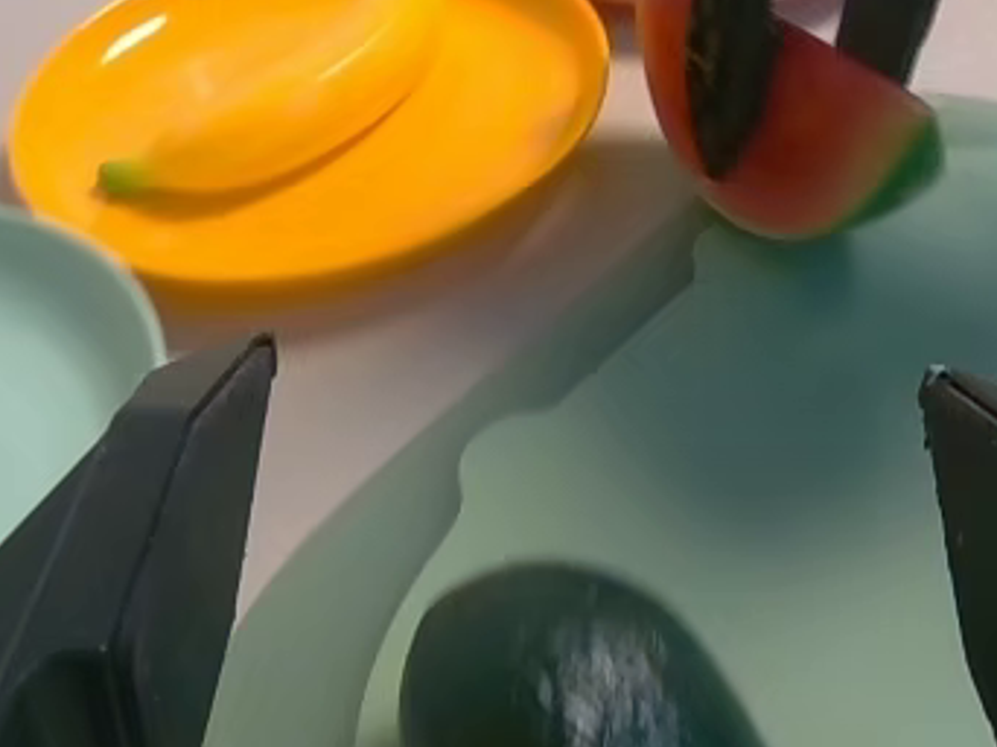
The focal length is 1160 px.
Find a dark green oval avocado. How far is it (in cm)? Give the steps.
Pixel: (578, 736)
Opposite edges: (399, 707), (754, 729)
Apparent span = √((754 - 399)² + (729 - 707)²) = 356 px
Real span ≈ 5.8 cm
Distance = focal length × real span / apparent span = 1160 × 5.8 / 356 = 18.9 cm
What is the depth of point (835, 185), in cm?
30.3
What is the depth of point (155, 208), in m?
0.38
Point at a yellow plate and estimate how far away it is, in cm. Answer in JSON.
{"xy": [508, 100], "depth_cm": 39.8}
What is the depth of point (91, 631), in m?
0.08
